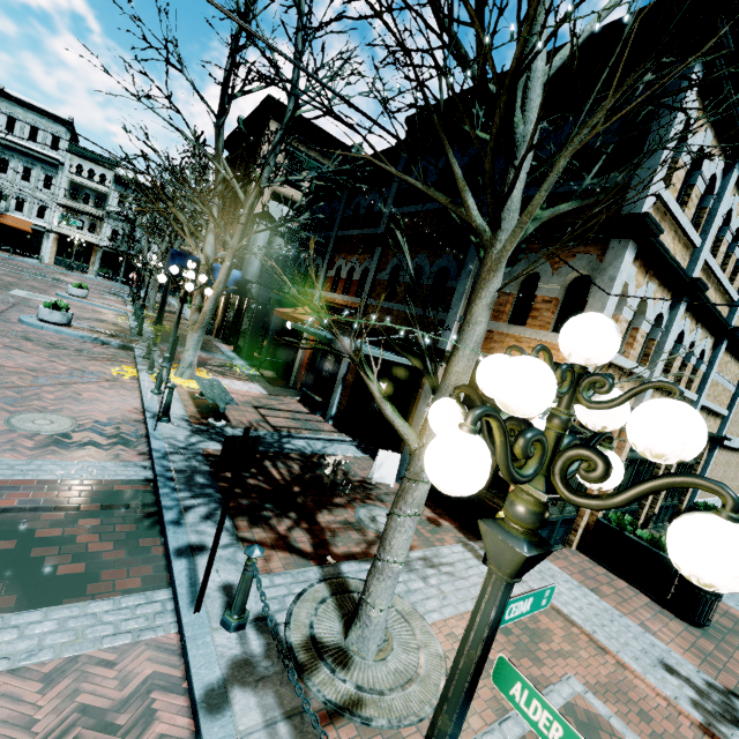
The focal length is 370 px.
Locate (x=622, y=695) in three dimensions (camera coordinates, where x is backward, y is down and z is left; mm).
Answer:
(-4539, 4007, -3114)

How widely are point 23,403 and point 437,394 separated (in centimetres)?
848

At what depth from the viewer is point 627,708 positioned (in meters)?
4.37

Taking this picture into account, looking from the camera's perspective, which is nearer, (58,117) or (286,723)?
(286,723)

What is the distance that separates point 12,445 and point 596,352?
8.16 metres

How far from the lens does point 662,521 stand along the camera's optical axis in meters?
12.5

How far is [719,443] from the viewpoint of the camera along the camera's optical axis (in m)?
12.7

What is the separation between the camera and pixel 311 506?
6672 mm

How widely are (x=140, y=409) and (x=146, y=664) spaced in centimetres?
684

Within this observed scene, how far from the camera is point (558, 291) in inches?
267

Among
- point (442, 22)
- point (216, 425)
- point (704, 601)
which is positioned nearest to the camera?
point (442, 22)

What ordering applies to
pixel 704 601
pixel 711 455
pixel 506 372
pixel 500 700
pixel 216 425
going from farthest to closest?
pixel 711 455
pixel 216 425
pixel 704 601
pixel 500 700
pixel 506 372

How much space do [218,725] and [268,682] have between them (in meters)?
0.53

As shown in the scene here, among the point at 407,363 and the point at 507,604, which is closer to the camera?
the point at 507,604

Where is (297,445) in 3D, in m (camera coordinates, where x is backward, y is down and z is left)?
(-9.35, 1.91, 1.83)

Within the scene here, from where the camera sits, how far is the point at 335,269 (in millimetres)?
14883

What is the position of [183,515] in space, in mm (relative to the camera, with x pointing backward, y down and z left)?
(-5312, 2100, 2681)

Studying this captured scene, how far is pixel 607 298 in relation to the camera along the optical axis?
5957mm

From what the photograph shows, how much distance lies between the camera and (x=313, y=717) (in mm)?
2600

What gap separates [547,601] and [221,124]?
13096 millimetres

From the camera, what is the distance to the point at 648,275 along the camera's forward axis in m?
6.84

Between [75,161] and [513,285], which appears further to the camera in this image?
[75,161]

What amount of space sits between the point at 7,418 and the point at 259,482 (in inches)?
183
